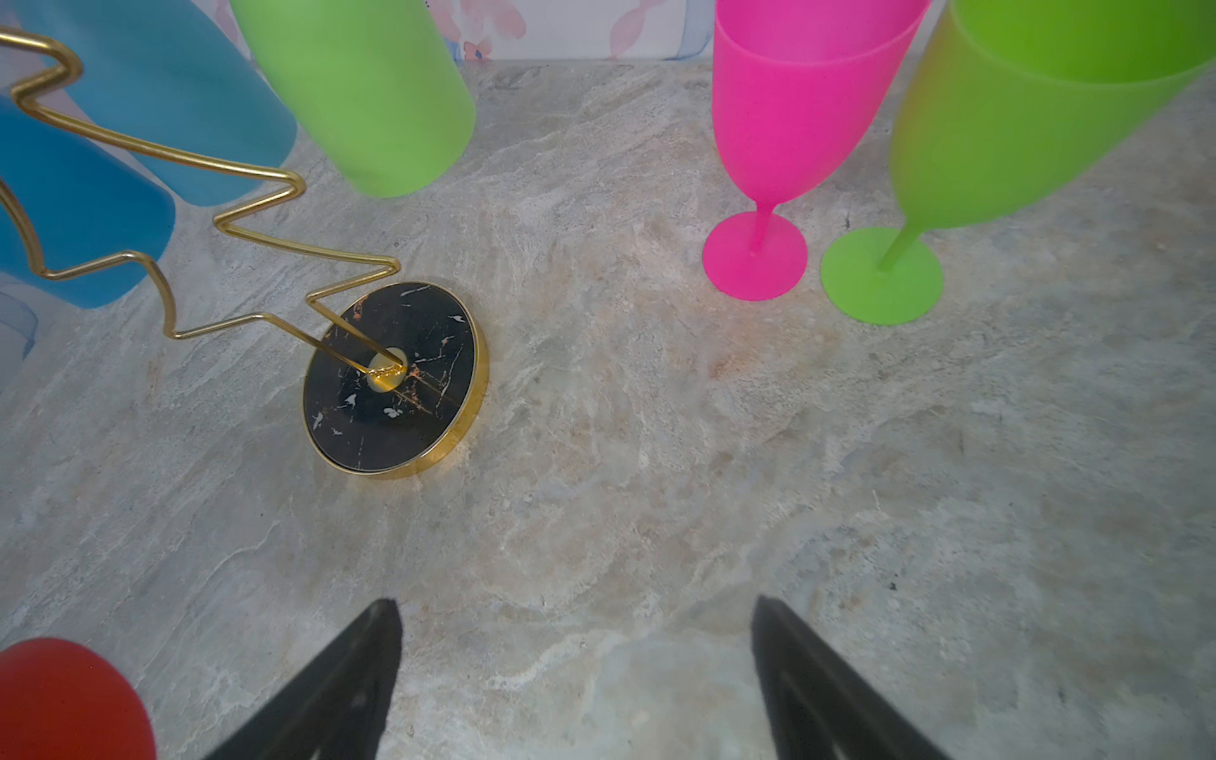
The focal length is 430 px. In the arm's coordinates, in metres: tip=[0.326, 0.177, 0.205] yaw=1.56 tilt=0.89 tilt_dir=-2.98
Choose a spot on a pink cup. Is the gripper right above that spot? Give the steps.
Pink cup: at (795, 140)
Where the gripper would land: (633, 592)
Offset right in the picture ~ 0.096 m
Offset up in the picture ~ 0.181 m
Picture right, in the arm's axes = (cos(yaw), sin(yaw)) = (cos(1.56), sin(1.56)) = (0.011, 1.000)
Picture up, in the arm's axes = (-sin(yaw), cos(yaw)) = (-1.000, 0.011)
Move = offset right * picture right + offset up * picture up = 0.096 * (0.011, 1.000) + 0.181 * (-1.000, 0.011) = (-0.180, 0.098) m
New position = tip + move = (0.326, 0.177) + (-0.180, 0.098) = (0.146, 0.275) m
Distance to move = sqrt((-0.180)**2 + 0.098**2) = 0.205 m
Lined up (within 0.02 m)? 0.205 >= 0.02, so no
